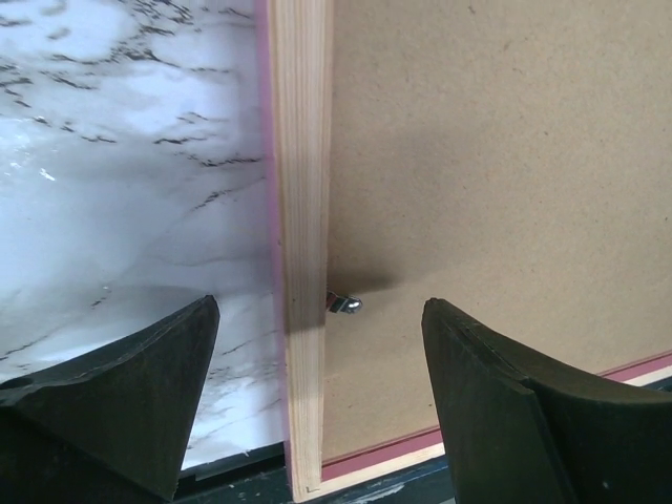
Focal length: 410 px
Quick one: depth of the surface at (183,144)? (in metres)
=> Relative to the camera, the surface at (183,144) sits at a depth of 0.117 m.
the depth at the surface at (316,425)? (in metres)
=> The z-distance from the camera to the surface at (316,425) is 0.190 m.
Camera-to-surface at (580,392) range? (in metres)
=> Along the camera's viewing axis, the surface at (580,392) is 0.065 m out.
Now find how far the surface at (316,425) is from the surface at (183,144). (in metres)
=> Measured in 3D, the distance from the surface at (183,144) to the surface at (316,425) is 0.136 m.
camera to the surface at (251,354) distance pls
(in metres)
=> In camera coordinates, the surface at (251,354) has a depth of 0.172 m.
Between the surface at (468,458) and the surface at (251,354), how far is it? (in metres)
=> The segment joining the surface at (251,354) and the surface at (468,458) has a length of 0.098 m.
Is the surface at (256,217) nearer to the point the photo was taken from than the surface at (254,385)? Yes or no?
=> Yes
